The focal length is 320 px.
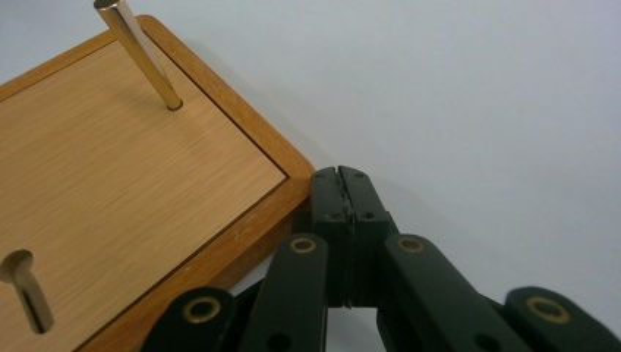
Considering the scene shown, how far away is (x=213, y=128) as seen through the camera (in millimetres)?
114

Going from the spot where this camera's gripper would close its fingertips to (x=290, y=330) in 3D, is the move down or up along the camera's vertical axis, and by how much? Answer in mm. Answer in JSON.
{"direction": "down", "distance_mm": 17}

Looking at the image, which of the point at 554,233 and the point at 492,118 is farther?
the point at 492,118

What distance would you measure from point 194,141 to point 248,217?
0.121ft

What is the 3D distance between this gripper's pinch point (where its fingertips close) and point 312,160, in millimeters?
22

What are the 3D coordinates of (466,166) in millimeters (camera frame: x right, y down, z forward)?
(62, -4, 125)

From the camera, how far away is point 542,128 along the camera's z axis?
132 mm

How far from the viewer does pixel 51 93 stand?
133mm

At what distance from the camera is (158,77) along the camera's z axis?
0.341 feet

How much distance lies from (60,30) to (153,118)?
110 millimetres

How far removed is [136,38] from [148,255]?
6.3 centimetres

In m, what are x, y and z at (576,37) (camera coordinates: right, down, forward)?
(0.130, -0.068, 0.155)

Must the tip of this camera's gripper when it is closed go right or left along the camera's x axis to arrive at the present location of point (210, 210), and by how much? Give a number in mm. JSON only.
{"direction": "left", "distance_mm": 38}

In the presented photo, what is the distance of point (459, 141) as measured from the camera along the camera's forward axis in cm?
13.0

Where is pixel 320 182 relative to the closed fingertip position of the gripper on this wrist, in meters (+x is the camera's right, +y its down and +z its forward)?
(-0.006, -0.005, -0.020)

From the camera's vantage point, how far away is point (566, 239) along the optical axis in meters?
0.111

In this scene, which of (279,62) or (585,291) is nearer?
(585,291)

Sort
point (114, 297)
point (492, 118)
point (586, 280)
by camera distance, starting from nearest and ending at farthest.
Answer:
1. point (114, 297)
2. point (586, 280)
3. point (492, 118)

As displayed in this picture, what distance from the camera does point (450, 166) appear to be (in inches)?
4.93

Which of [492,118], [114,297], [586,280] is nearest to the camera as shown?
[114,297]

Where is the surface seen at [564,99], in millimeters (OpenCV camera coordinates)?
(112, -34, 138)

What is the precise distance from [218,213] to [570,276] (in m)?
0.116

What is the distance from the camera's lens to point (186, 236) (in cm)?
9.1

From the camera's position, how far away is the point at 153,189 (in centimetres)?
9.9

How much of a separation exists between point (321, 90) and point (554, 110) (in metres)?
0.101

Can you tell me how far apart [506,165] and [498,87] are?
0.133 feet

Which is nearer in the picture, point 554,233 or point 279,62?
point 554,233
